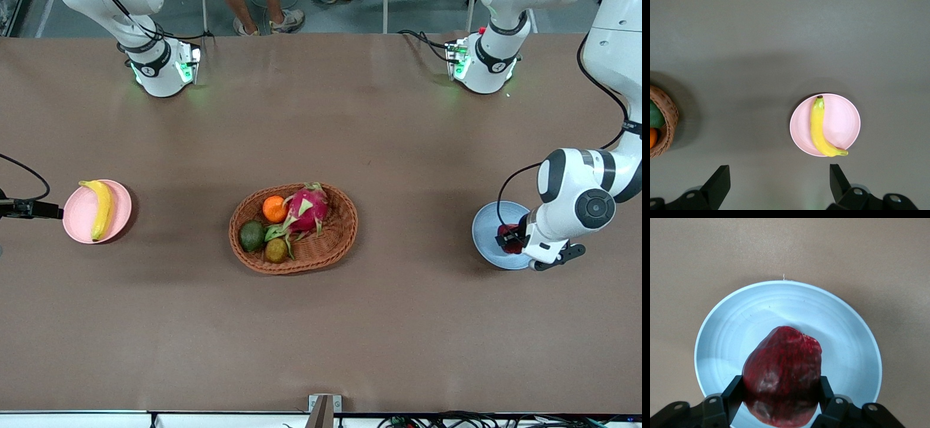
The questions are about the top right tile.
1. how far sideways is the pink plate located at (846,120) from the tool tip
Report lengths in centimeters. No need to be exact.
It's 17 centimeters right.
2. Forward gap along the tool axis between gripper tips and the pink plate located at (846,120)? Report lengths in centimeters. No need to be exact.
32 centimeters from the fingertips.
